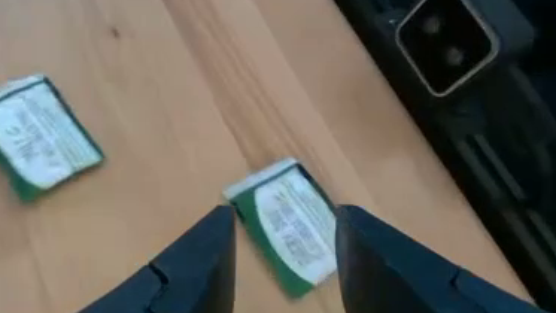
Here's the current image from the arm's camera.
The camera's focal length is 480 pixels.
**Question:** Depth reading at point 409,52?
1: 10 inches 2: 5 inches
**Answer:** 1

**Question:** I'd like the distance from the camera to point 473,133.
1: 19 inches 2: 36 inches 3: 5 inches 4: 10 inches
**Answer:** 4

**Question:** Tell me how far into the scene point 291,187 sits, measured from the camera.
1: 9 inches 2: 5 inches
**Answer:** 1

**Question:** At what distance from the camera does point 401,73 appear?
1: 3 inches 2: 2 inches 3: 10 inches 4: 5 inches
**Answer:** 3

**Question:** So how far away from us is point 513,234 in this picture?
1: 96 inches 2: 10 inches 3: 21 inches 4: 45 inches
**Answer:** 2

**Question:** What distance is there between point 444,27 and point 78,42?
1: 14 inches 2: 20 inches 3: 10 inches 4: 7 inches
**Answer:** 4

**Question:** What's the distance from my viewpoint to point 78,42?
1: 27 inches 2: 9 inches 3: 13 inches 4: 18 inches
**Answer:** 2

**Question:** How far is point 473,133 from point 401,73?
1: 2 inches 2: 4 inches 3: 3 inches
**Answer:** 1

